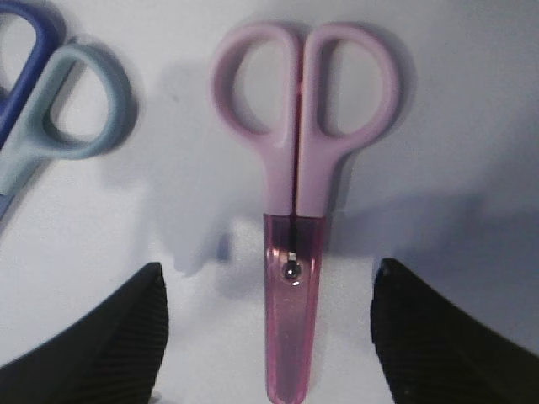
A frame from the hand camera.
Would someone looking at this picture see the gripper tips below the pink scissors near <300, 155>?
yes
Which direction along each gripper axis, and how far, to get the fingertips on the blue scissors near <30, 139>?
7.0 cm to the left, 3.4 cm up, 2.2 cm forward
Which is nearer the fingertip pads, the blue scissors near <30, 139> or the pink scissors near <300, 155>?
pink scissors
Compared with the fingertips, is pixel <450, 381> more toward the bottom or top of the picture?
bottom
